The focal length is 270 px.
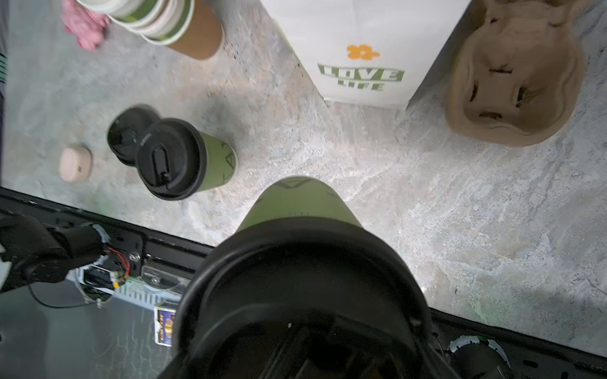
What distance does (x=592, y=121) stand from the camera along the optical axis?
0.302m

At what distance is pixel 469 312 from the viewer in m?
0.342

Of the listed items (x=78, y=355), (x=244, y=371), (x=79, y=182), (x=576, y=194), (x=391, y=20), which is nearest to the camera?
(x=244, y=371)

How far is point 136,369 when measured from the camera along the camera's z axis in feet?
1.581

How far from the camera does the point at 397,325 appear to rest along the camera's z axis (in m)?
0.071

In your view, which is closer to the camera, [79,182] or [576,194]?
[576,194]

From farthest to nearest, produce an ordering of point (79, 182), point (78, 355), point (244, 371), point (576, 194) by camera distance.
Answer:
point (78, 355) → point (79, 182) → point (576, 194) → point (244, 371)

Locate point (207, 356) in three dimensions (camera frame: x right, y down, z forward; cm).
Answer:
(-2.5, 4.1, 7.1)

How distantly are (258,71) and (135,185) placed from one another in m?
0.277

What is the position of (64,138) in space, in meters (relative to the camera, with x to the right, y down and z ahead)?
(-0.434, -0.086, 0.505)

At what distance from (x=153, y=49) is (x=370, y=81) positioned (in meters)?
0.377

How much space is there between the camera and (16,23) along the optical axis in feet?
1.713

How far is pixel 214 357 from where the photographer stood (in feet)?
0.237

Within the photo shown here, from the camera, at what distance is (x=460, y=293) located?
344 mm

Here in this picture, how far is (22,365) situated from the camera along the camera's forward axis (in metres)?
0.560

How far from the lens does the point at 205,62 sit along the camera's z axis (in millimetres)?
423

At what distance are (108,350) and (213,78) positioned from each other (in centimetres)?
49.1

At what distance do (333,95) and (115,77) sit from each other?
38.7 cm

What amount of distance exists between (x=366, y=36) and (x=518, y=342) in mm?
377

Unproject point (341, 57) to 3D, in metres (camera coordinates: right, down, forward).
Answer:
(0.030, -0.097, 0.217)

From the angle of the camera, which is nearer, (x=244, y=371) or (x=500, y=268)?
(x=244, y=371)

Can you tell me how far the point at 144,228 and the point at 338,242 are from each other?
482 millimetres

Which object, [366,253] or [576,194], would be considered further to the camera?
[576,194]
